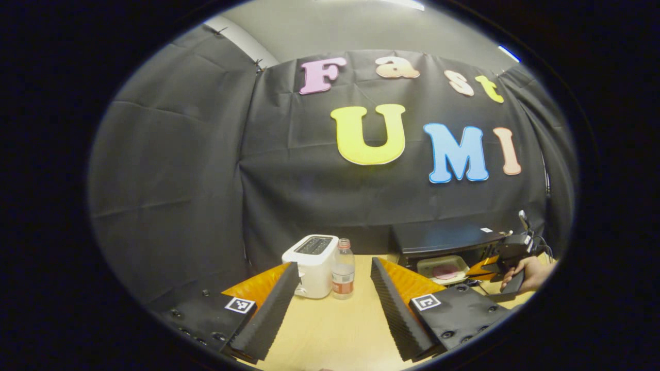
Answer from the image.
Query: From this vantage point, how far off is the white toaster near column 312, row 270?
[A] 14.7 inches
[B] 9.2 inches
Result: A
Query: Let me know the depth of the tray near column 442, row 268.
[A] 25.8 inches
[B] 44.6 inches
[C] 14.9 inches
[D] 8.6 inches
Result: C
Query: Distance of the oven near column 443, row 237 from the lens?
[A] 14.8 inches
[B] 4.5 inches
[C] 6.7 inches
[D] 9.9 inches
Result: A
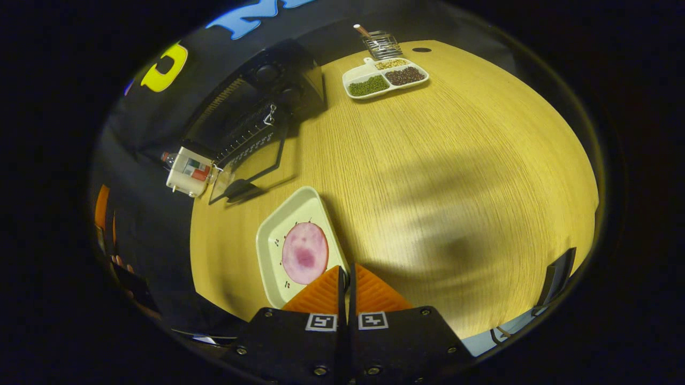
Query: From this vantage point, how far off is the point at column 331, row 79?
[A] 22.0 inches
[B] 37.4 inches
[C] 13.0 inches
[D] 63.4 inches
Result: C
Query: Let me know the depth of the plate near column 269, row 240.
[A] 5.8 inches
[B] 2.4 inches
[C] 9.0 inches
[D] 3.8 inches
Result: C
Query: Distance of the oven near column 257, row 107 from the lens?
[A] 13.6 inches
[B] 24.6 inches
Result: A
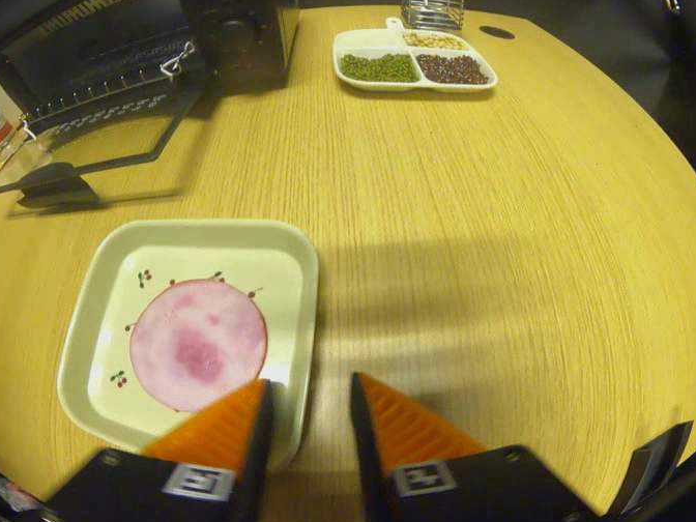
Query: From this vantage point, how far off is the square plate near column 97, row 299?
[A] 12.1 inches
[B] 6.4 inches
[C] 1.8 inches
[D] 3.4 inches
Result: B
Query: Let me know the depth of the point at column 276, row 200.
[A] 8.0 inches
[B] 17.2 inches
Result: A
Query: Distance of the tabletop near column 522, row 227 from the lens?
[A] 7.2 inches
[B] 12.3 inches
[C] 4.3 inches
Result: A
